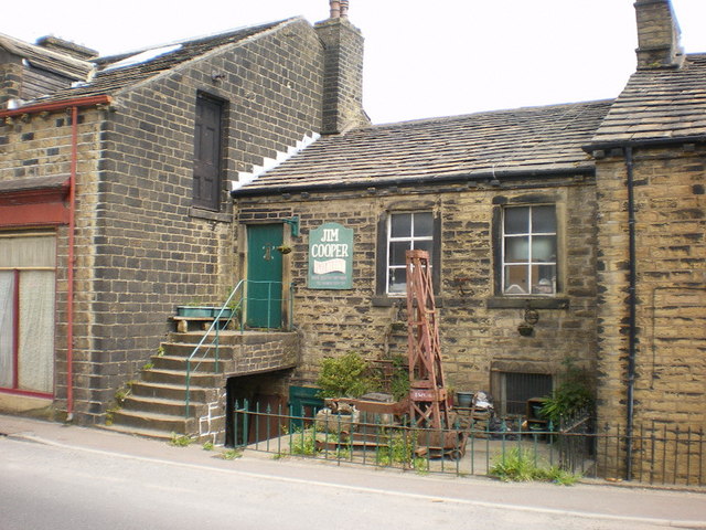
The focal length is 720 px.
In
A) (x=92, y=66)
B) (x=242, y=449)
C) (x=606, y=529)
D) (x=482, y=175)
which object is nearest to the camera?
(x=606, y=529)

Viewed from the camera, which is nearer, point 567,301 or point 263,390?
point 567,301

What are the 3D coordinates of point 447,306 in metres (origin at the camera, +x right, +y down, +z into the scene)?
(1.74, 0.76, 13.19)

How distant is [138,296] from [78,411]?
214cm

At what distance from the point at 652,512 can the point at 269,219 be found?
9522 millimetres

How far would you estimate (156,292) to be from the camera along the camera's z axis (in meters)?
12.9

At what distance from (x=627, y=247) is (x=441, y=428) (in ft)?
12.0

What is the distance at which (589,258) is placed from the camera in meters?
12.1

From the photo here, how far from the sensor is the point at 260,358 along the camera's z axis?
13195 millimetres

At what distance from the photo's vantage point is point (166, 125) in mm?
13180

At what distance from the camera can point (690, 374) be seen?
9.66m

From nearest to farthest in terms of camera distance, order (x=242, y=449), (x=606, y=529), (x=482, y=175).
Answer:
(x=606, y=529)
(x=242, y=449)
(x=482, y=175)

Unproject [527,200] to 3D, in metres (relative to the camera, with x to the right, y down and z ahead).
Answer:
(3.10, -1.14, 12.66)

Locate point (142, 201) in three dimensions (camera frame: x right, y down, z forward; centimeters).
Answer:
(-373, -113, 1270)

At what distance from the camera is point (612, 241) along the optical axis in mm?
10234

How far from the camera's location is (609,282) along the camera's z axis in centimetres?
1020

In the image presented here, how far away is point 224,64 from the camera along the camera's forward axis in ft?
48.0

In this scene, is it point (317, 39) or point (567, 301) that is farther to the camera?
point (317, 39)

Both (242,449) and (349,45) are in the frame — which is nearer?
(242,449)

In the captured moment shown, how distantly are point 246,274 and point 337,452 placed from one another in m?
5.56

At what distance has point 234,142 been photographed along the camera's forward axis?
49.0ft

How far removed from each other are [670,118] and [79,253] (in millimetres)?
9615

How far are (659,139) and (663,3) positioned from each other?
5296 millimetres
